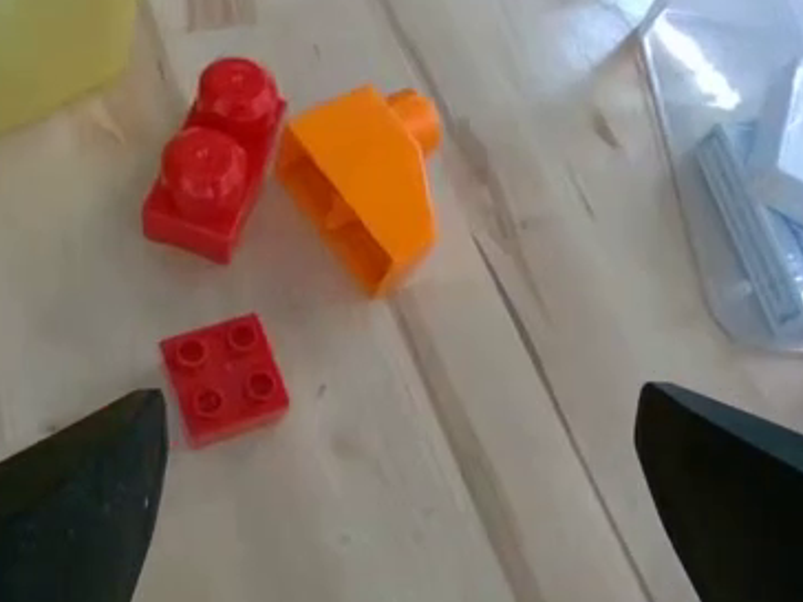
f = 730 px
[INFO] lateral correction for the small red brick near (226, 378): 4.9 centimeters to the left
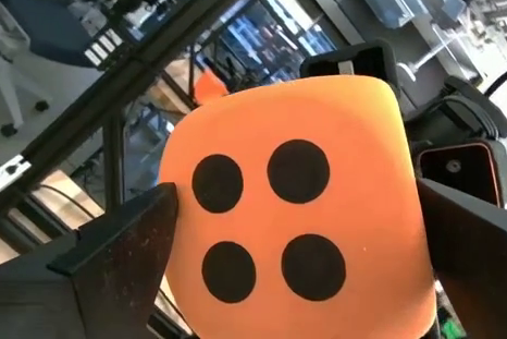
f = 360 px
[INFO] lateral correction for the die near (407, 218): 2.5 centimeters to the right
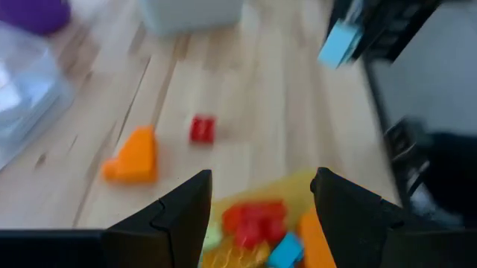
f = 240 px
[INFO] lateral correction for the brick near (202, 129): 6.0 centimeters to the left
